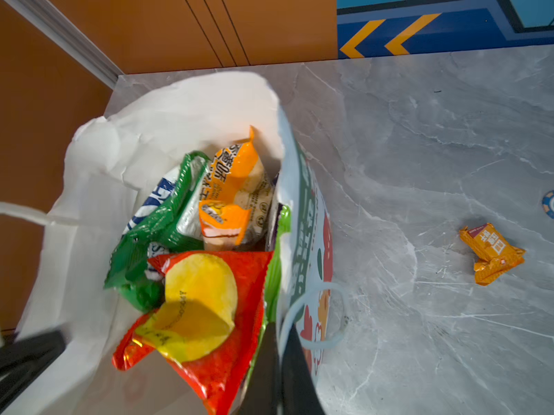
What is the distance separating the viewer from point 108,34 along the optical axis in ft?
1.773

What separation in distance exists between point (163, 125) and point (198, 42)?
0.478 meters

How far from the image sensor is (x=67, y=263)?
0.141 metres

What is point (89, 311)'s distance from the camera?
153 mm

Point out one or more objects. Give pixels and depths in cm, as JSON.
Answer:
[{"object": "red packet", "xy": [199, 298], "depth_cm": 13.6}]

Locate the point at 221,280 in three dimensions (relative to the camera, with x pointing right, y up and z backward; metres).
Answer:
(-0.031, -0.038, -0.133)

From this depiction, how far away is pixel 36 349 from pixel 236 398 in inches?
4.24

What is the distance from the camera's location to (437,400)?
0.942ft

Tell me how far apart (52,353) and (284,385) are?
0.144 meters

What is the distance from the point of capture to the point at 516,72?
1.181 ft

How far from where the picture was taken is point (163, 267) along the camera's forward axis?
15.1 cm

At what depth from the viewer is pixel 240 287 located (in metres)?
0.133

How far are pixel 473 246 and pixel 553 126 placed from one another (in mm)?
213

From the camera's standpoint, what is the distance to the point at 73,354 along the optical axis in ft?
0.489

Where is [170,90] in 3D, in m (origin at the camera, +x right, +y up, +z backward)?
(-0.060, 0.062, -0.130)

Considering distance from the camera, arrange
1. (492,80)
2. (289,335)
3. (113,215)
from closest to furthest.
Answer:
1. (289,335)
2. (113,215)
3. (492,80)

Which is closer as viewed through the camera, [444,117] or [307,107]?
[444,117]

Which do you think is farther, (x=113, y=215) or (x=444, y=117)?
(x=444, y=117)
